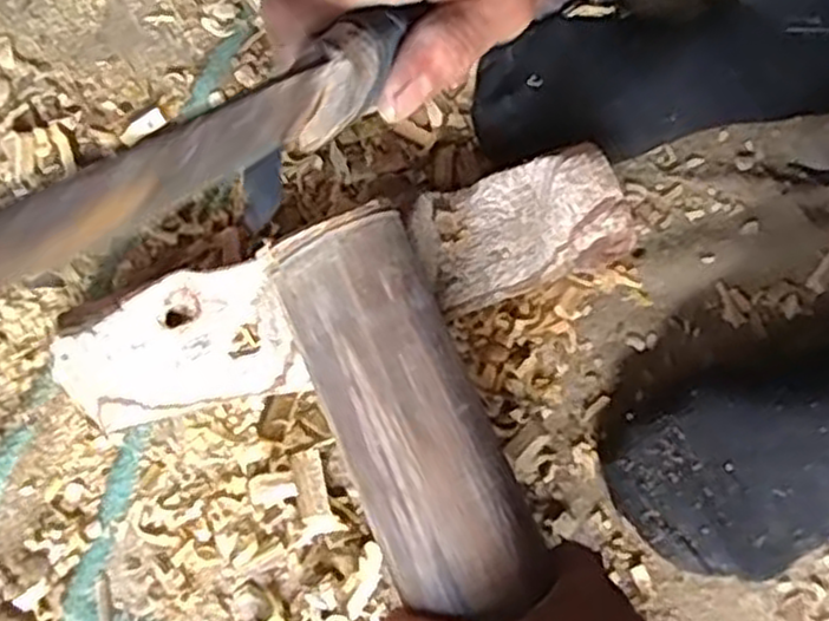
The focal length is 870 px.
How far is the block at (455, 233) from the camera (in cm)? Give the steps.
Edge pixels: (60, 387), (628, 211)
Actual span ≈ 34.9 cm
Span in the image = √((628 - 60)² + (387 - 211)²) = 595 px
Depth = focal length × actual span / span in the image = 870 × 34.9 / 595 = 51.0 cm
